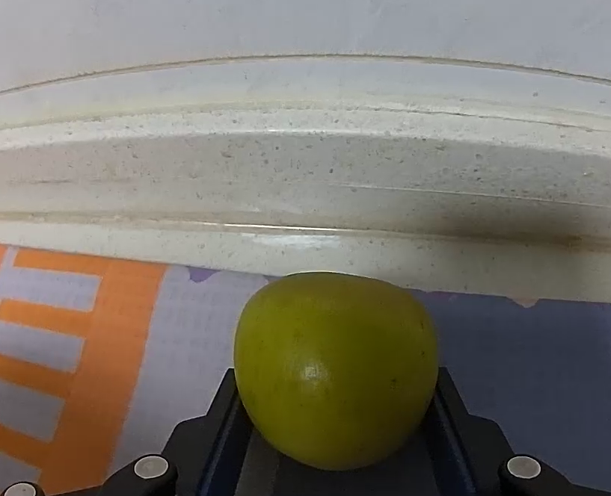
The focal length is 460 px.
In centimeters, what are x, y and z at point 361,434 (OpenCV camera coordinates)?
(1.1, 3.7, 8.6)

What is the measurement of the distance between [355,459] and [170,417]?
6.4cm

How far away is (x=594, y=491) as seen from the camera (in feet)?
0.22

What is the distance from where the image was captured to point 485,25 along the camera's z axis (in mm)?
116

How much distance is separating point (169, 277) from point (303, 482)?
8.4cm

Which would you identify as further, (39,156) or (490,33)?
(39,156)

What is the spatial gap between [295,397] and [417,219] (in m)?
0.09

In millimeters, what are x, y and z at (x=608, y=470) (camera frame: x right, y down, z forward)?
(85, 64, 99)

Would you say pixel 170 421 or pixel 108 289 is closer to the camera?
pixel 170 421

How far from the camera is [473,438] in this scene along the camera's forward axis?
85 millimetres

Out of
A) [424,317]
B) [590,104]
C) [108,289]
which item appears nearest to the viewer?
[424,317]

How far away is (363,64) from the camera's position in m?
0.14

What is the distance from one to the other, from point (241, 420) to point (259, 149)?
8.7 centimetres

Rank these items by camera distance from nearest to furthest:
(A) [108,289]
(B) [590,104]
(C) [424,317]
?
(C) [424,317] → (B) [590,104] → (A) [108,289]

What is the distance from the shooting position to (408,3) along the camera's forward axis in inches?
4.60

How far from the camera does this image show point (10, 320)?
0.15m

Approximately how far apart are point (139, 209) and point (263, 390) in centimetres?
11.4

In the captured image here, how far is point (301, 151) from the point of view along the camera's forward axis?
0.480ft

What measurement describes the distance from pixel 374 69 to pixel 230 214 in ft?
0.24

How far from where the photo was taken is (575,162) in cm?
12.7

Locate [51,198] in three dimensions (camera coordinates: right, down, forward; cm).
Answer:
(-11.5, -2.3, 18.5)

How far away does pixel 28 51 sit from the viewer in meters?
0.14

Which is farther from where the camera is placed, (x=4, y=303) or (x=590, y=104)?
(x=4, y=303)
